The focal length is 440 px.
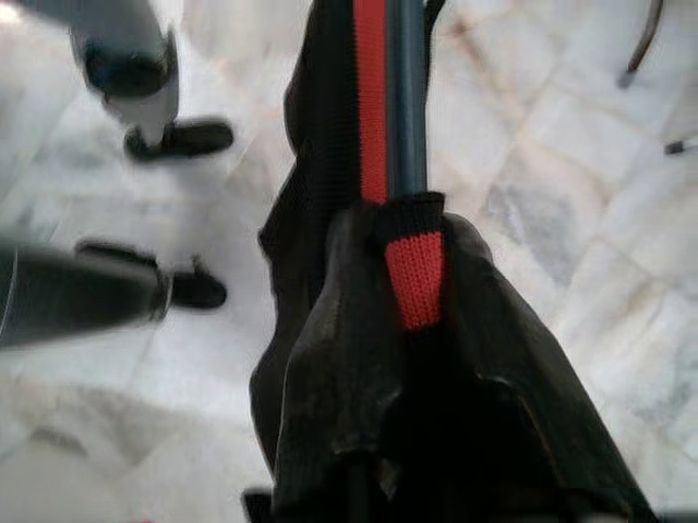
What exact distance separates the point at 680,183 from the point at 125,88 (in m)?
0.99

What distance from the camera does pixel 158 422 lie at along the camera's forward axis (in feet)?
2.32

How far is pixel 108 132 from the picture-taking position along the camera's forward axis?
2.442ft

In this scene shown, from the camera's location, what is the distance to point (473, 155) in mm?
830

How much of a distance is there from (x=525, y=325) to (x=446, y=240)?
0.063 ft

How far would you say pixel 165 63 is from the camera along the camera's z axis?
444 mm

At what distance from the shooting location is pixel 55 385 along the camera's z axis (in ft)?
2.28

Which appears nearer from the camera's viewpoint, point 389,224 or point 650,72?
point 389,224

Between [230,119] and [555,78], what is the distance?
637 millimetres

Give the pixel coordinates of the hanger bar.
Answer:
(405, 109)

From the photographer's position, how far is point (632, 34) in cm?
88.5

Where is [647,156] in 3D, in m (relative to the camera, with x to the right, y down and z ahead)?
(0.594, -0.201, 0.869)

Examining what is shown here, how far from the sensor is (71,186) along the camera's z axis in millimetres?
729

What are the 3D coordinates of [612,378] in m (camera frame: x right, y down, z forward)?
(0.495, 0.232, 0.821)

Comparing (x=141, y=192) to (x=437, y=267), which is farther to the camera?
(x=141, y=192)

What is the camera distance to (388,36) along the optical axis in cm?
8.9

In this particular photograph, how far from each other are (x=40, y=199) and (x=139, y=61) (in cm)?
45.0

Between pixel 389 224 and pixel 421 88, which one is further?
pixel 421 88
